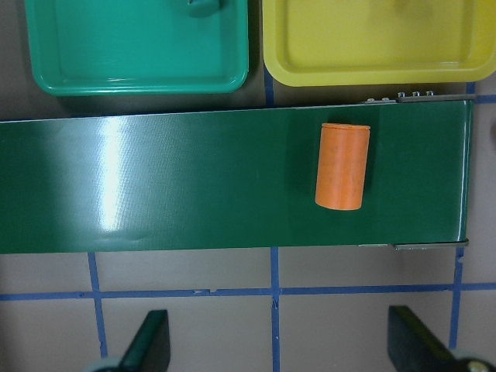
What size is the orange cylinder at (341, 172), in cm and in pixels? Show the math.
Physical size ≈ 8.3 cm
Opposite edges: (338, 209), (346, 124)
Apparent size = √((346 − 338)² + (209 − 124)²) = 85 px
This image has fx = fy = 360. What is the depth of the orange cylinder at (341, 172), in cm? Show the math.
Distance = focal length × physical size ÷ apparent size = 360 × 8.3 ÷ 85 = 35.2 cm
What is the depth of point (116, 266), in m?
0.486
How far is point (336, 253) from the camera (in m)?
0.468
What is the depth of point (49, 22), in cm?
41.9
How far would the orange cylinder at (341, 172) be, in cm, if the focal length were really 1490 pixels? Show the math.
Distance = focal length × physical size ÷ apparent size = 1490 × 8.3 ÷ 85 = 145.5 cm
